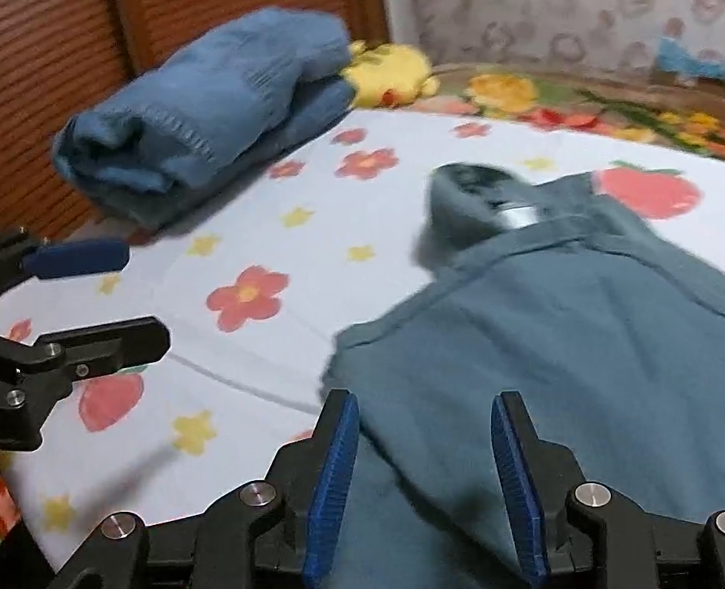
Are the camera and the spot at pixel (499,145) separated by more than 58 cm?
No.

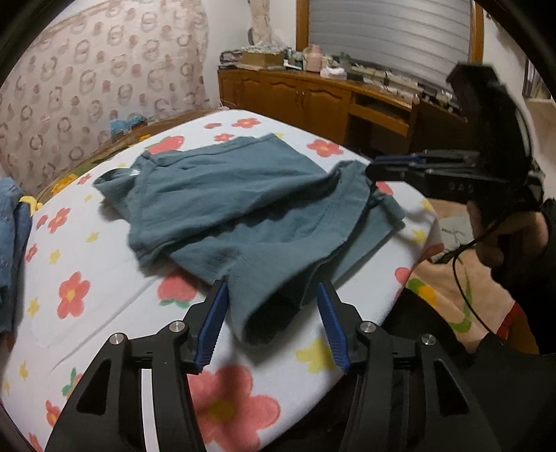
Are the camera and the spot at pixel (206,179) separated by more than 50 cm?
No.

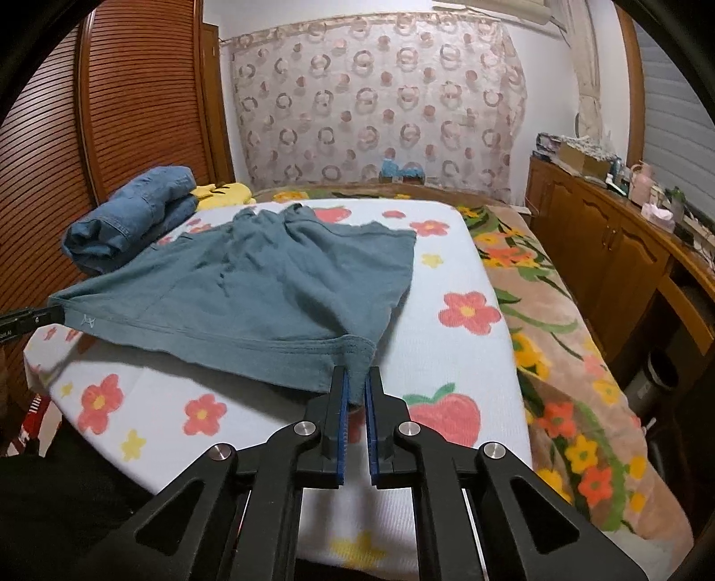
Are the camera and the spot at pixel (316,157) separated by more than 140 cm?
Yes.

